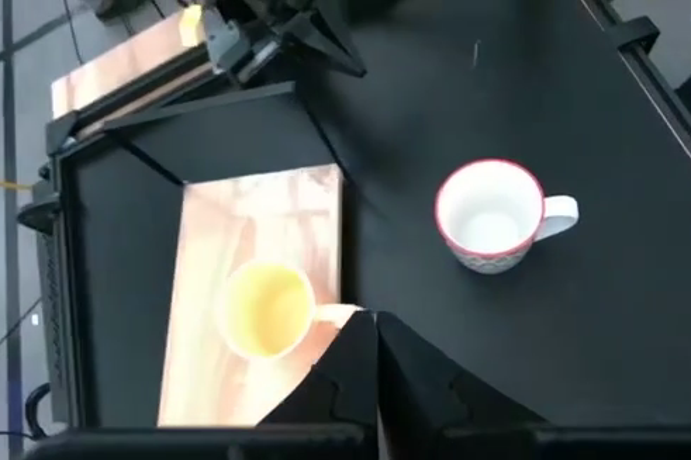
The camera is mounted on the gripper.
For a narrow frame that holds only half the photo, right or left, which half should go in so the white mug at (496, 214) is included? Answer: right
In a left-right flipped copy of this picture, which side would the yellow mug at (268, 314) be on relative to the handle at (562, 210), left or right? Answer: right
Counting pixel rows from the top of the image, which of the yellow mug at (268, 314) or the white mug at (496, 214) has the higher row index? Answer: the yellow mug
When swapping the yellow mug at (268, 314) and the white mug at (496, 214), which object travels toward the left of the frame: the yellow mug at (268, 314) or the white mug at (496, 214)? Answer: the white mug
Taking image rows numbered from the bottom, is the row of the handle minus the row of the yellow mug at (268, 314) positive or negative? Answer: positive
